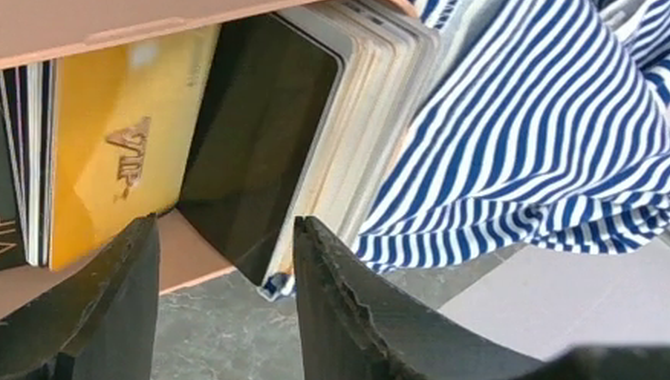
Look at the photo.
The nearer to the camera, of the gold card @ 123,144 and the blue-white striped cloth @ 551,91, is the gold card.
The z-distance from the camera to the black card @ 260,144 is 19.7 cm.
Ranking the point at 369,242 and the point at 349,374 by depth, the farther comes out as the point at 369,242.
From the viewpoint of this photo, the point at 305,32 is 17.7 cm away.
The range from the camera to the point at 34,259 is 19.7 cm.
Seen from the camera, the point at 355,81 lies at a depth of 17.8 cm.
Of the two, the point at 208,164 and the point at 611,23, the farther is the point at 611,23.
